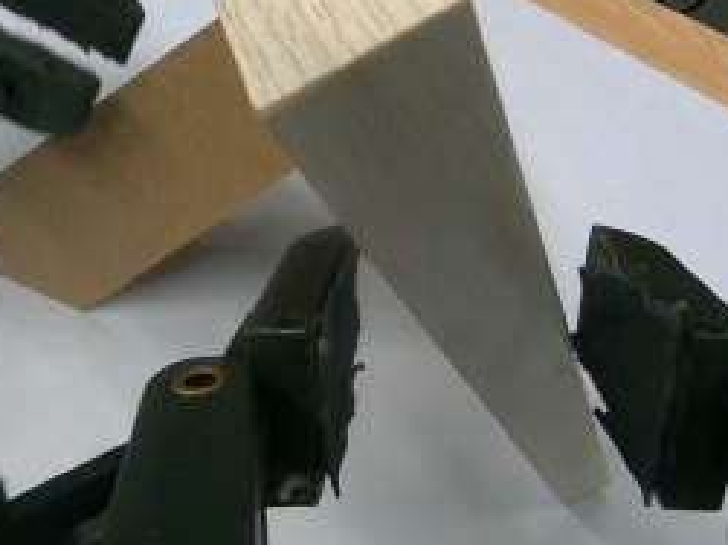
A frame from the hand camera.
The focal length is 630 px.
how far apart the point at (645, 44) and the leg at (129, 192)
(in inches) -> 13.5 in
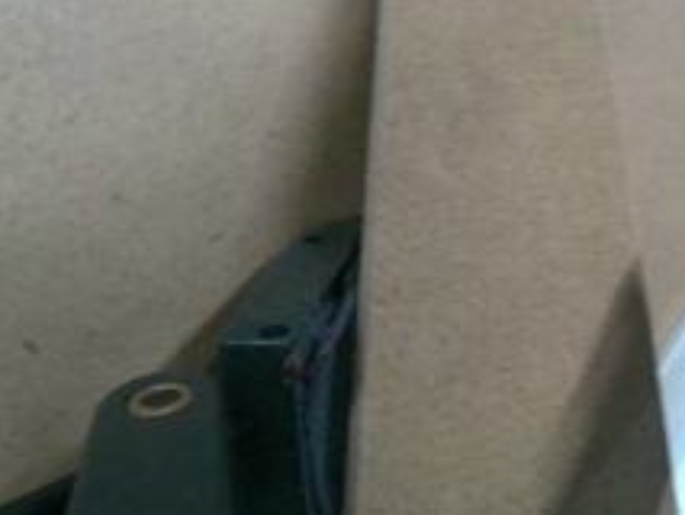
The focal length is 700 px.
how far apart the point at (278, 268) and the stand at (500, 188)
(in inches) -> 1.2 in
